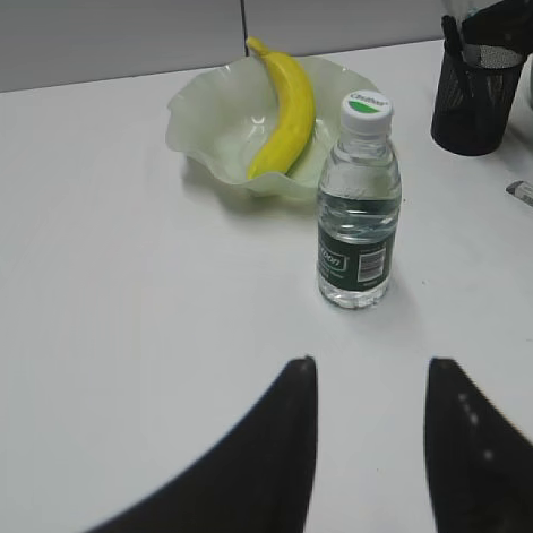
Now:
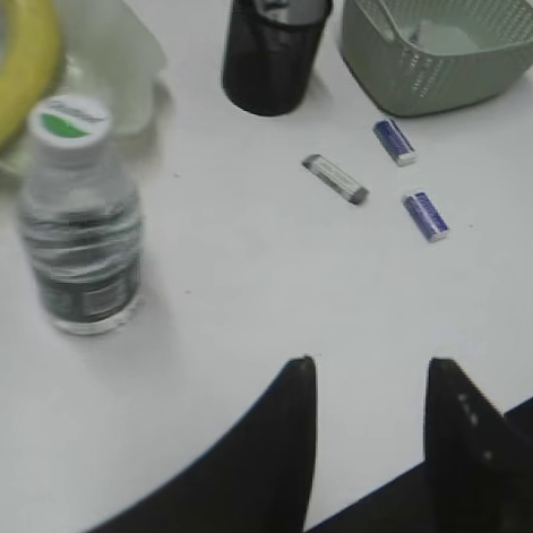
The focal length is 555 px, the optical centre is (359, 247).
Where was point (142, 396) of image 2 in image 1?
[391, 360]
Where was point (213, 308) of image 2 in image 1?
[442, 297]
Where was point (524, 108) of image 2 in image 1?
out of view
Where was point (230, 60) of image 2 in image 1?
[441, 111]
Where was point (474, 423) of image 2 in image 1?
on the gripper
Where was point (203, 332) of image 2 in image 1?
[435, 315]
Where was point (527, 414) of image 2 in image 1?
out of view
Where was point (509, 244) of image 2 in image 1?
out of view
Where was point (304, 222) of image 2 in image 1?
[514, 234]
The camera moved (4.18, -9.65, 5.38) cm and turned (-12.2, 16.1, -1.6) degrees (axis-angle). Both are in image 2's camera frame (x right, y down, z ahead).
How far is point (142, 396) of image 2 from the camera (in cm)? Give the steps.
Same point in image 1: (391, 360)
Lens distortion: small
Corrected for the turn = (391, 360) rotated by (12.2, -16.1, 1.6) degrees = (232, 239)
Disparity in y = 239 - 396 = -157 px
Pixels from centre = 239 - 247 = -8 px
Depth = (focal length * move down - pixels from centre * move ahead) / disparity = (555 * (-9.65) - (-8) * 5.38) / (-157) = (-5355.75 - (-43.04)) / (-157) = -5312.71 / (-157) = 33.8 cm
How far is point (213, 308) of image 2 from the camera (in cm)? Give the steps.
Same point in image 1: (442, 297)
Lens distortion: small
Corrected for the turn = (442, 297) rotated by (12.2, -16.1, 1.6) degrees = (285, 178)
Disparity in y = 178 - 308 = -130 px
Pixels from centre = 178 - 247 = -69 px
Depth = (focal length * move down - pixels from centre * move ahead) / disparity = (555 * (-9.65) - (-69) * 5.38) / (-130) = (-5355.75 - (-371.22)) / (-130) = -4984.53 / (-130) = 38.3 cm
